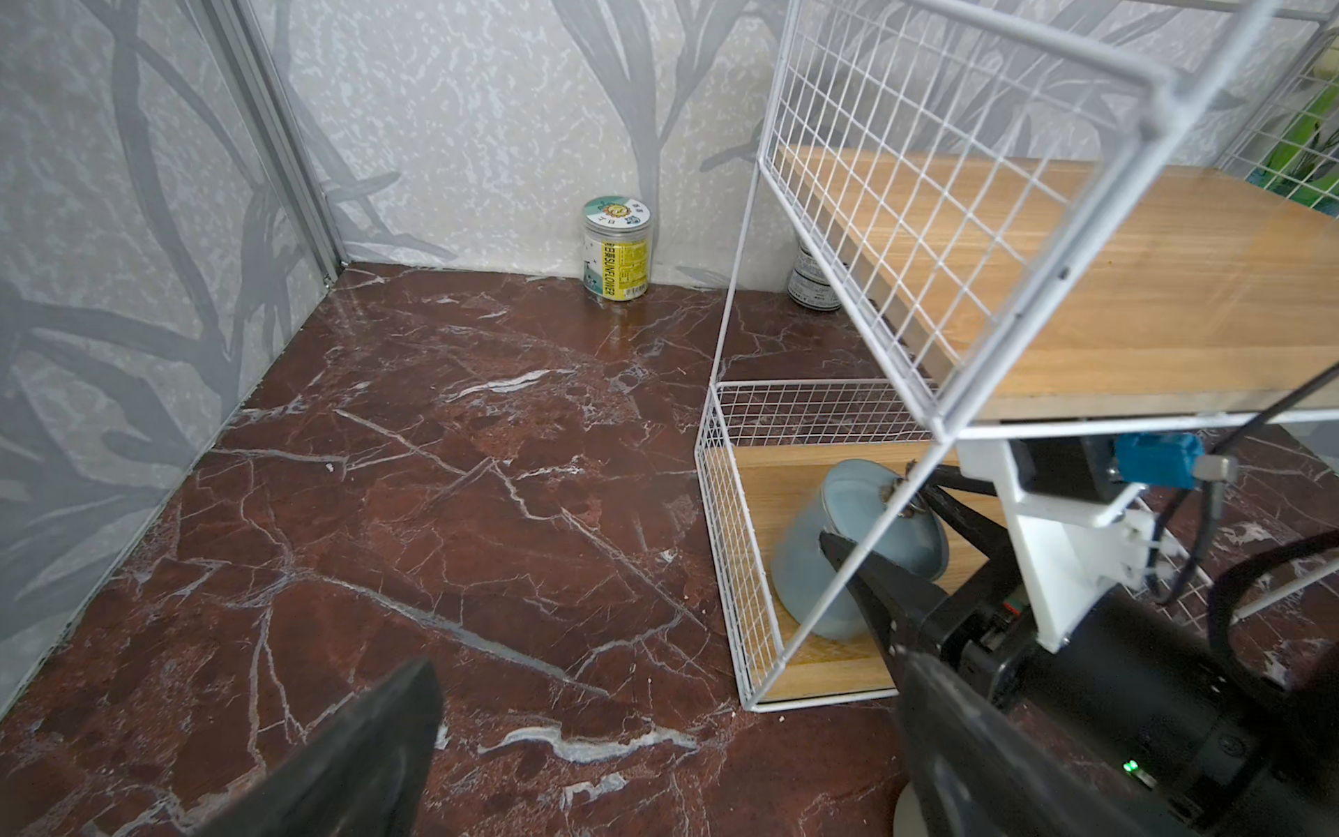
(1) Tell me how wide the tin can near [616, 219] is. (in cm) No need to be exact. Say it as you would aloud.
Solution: seven centimetres
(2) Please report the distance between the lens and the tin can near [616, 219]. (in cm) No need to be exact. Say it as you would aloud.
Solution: fifty-two centimetres
